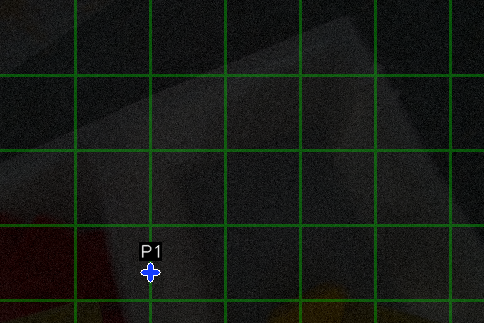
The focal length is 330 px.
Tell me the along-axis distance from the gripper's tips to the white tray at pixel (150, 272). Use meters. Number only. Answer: 0.035
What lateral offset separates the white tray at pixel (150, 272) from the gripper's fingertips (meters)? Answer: left by 0.028
